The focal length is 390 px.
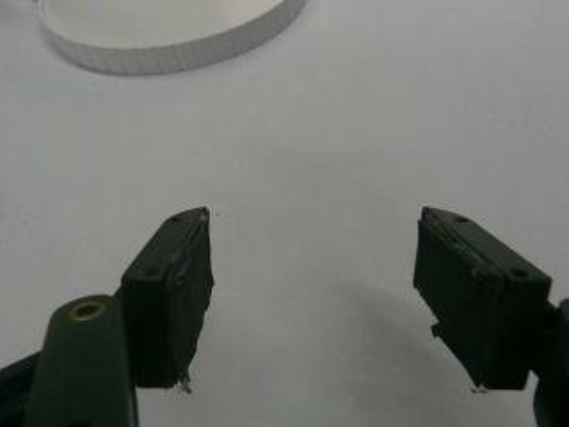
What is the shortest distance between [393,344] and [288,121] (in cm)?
10.7

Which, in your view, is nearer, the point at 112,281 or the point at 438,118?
the point at 112,281

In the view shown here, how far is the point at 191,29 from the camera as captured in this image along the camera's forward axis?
0.204 m

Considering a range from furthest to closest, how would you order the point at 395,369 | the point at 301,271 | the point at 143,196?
the point at 143,196
the point at 301,271
the point at 395,369

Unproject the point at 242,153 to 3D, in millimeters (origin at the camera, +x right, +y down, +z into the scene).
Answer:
(-18, -26, 170)

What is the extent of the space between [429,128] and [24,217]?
0.177 meters

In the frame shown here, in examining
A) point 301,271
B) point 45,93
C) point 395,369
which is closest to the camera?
point 395,369

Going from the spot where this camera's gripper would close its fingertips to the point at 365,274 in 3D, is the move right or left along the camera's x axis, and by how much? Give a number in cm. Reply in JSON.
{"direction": "right", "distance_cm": 2.0}

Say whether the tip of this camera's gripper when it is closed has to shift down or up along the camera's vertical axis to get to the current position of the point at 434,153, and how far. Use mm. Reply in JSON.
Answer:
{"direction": "up", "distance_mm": 31}

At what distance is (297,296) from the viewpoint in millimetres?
131

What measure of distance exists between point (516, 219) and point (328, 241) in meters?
0.070

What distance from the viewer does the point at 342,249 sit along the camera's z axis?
140 millimetres

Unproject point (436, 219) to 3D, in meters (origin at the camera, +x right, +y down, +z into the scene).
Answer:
(0.036, 0.001, 0.092)

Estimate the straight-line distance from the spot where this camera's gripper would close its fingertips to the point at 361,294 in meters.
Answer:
0.033

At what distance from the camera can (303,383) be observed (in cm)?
11.6

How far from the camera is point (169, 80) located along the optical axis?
20.2 cm

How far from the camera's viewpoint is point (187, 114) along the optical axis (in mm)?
186

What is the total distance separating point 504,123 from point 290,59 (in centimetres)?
10.9

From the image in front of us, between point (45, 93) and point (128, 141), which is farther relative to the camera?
point (45, 93)

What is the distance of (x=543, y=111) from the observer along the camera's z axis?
0.173 metres

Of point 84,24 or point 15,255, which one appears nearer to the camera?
point 15,255

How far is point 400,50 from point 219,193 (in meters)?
0.126

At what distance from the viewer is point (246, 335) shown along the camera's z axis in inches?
4.92

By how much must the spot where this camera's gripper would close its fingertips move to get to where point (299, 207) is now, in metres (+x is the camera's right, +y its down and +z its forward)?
(-0.002, -0.009, 0.040)

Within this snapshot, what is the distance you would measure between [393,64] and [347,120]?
0.047 m

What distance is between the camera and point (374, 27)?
0.714 ft

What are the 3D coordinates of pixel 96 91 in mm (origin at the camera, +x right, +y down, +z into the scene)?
(-99, -64, 202)
